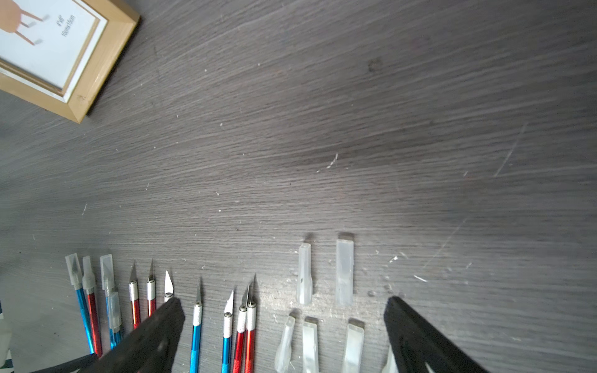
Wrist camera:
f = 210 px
the depth move for the translucent protective cap at x=305, y=281 to reach the translucent plastic cap at x=73, y=267, relative to the camera, is farther
Left/right direction to push the translucent protective cap at x=305, y=281 to the translucent plastic cap at x=73, y=267: left.
